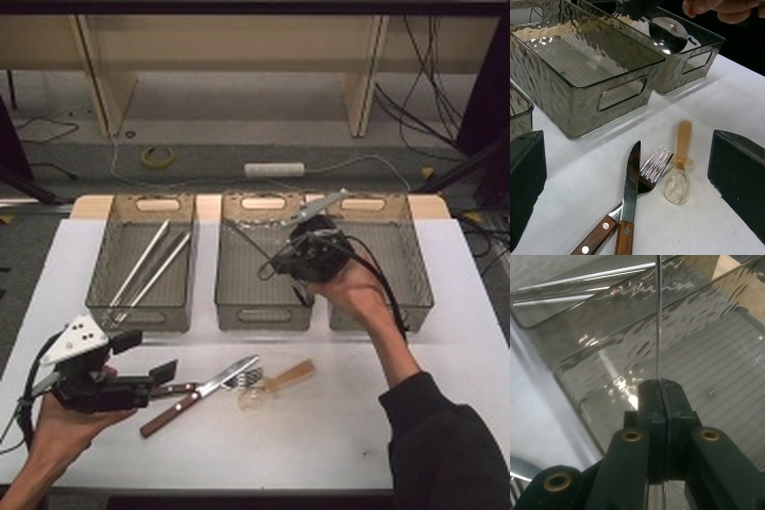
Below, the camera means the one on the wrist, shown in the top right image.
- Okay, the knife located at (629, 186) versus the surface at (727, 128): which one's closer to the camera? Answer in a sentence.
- Pretty sure it's the knife located at (629, 186).
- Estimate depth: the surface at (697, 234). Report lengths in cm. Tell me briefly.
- Depth: 22.9 cm.
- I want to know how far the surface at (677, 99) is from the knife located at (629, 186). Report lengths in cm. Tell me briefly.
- 20.4 cm
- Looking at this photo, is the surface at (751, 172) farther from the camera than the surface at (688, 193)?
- no
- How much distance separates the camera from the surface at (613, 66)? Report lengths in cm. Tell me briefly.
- Depth: 38.9 cm.
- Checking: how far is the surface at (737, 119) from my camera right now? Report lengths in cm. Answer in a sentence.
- It's roughly 39.6 cm from the lens.
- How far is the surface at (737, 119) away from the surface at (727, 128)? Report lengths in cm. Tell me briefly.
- About 3.8 cm apart.
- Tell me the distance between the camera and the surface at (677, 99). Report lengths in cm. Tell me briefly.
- 39.6 cm, roughly.
